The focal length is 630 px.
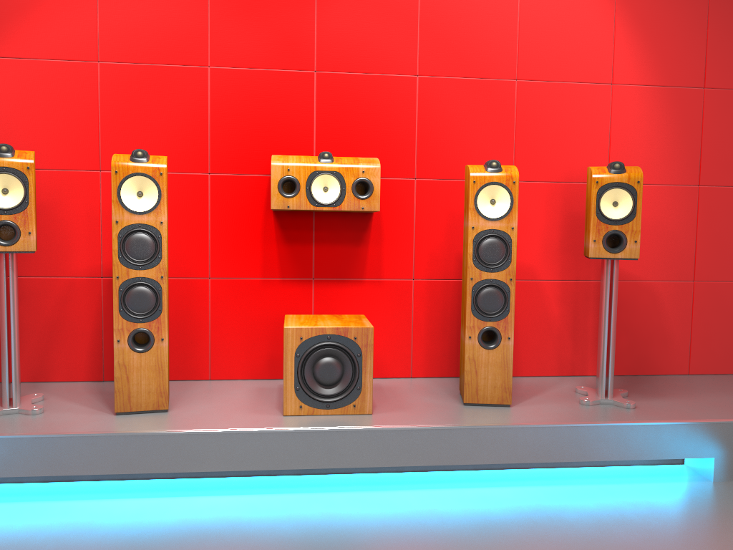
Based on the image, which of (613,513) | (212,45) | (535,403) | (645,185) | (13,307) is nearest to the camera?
(613,513)

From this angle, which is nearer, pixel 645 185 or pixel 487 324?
pixel 487 324

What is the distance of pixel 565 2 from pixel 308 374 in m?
2.22

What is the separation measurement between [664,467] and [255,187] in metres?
2.23

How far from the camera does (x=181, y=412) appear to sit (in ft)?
8.43

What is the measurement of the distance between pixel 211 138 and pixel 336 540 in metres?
1.90

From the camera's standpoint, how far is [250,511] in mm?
2242

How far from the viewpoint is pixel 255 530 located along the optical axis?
6.91 feet

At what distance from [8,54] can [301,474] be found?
90.2 inches

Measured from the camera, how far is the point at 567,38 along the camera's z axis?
10.4ft

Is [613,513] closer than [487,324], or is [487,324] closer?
[613,513]

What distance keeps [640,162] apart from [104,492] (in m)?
2.91

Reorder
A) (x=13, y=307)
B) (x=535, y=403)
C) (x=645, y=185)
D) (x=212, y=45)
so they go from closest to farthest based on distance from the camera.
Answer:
(x=13, y=307)
(x=535, y=403)
(x=212, y=45)
(x=645, y=185)

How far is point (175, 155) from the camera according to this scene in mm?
3002

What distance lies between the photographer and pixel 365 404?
257 cm

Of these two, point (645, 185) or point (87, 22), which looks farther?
point (645, 185)

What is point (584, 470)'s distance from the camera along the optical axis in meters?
2.67

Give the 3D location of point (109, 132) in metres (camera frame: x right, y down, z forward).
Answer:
(-1.20, -0.67, 2.96)

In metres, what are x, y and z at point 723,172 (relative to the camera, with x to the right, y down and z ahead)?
(1.87, -0.54, 3.32)

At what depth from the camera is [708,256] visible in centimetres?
335

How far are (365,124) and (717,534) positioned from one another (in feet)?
7.25

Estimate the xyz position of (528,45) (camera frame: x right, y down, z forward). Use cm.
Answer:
(81, -114, 315)

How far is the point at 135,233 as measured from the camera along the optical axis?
2.48 m
